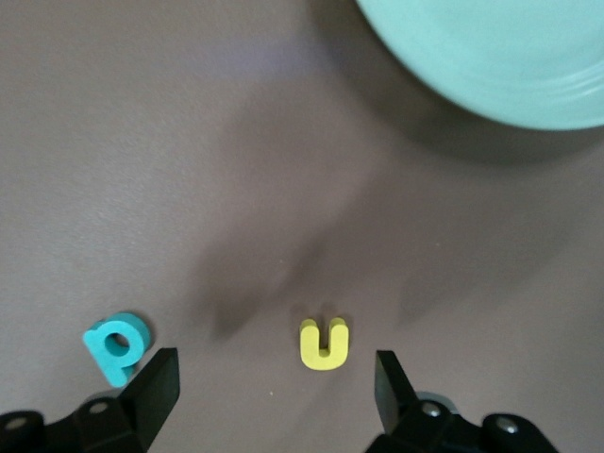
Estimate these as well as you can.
<question>Identify whether the blue plate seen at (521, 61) is left or right of the gripper in the image.</question>
<answer>Right.</answer>
<question>What vertical jog, in the tool frame, puts the fingertips in line with the blue plate?</question>
<answer>13.2 centimeters up.</answer>
<question>How far into the scene is the blue plate, counting from the camera?</question>
<answer>Roughly 15.7 centimeters.</answer>
